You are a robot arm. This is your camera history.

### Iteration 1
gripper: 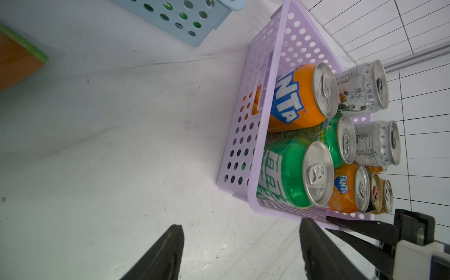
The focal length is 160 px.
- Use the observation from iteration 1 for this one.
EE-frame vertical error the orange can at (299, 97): Up 2.0 inches.

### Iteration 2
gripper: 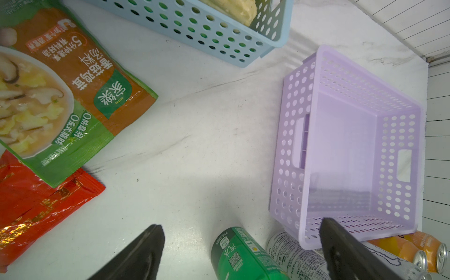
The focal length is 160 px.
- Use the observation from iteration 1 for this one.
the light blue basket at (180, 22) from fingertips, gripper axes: Left 2.1 inches, then up 4.6 inches, then forward 5.2 inches.
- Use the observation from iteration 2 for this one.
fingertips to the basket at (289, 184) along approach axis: 4.5 inches.
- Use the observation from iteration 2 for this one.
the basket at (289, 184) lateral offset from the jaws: Right 3.2 inches.
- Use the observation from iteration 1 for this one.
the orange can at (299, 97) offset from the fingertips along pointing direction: 4.4 inches.
